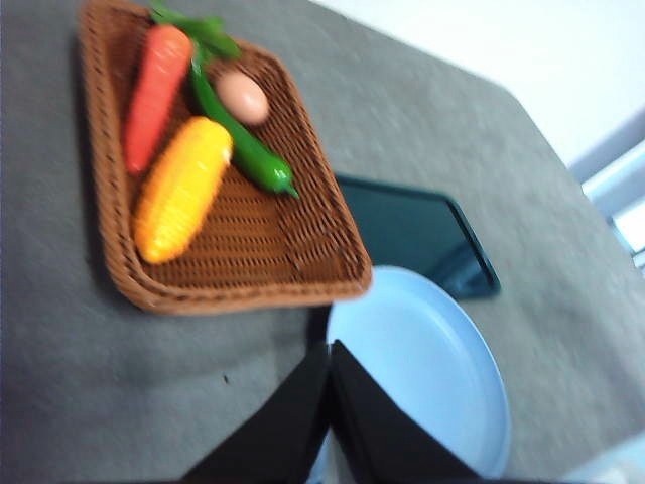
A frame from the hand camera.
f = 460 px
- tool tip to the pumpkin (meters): can't see any pumpkin
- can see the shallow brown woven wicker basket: yes
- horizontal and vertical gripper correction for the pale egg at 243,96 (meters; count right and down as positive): -0.084, -0.049
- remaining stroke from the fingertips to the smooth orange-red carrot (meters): 0.283
